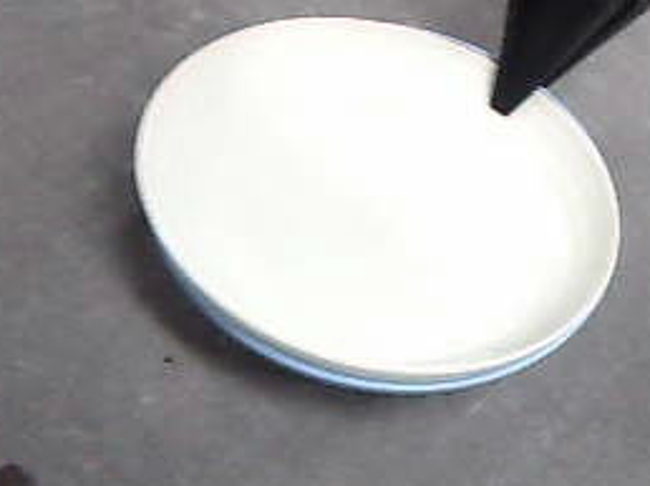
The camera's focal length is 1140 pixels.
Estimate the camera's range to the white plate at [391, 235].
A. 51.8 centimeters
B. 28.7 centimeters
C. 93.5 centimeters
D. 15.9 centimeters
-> A
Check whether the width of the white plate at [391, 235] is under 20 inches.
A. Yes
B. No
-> A
